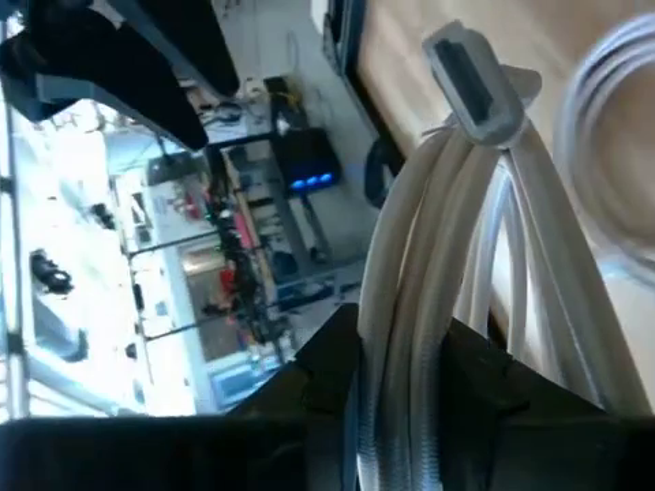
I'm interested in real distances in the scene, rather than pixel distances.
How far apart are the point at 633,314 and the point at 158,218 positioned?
4.255 meters

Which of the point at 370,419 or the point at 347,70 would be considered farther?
the point at 347,70

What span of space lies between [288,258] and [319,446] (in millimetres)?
3366

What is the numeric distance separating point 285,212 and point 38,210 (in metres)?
2.134

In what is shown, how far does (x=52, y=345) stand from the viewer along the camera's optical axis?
148.33 inches

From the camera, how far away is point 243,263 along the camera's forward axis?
3.657 meters

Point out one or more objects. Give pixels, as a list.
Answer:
- coiled white USB cable (467, 233)

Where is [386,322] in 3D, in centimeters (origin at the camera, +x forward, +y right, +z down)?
(8.7, 1.2, 1.5)

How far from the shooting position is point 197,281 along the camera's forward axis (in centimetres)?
409.0

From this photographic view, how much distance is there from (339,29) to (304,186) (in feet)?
9.143

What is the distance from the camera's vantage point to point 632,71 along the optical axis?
23.8 cm

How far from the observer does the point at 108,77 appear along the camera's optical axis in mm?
219

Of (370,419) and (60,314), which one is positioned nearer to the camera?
(370,419)

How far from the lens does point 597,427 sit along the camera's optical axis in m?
0.037

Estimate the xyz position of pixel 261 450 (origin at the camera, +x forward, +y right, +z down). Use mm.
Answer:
(35, -5, 16)

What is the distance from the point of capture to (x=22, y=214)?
3655 millimetres

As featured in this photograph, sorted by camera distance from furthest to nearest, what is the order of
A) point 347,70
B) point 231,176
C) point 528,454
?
point 231,176 > point 347,70 > point 528,454

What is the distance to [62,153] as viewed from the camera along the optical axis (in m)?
4.053
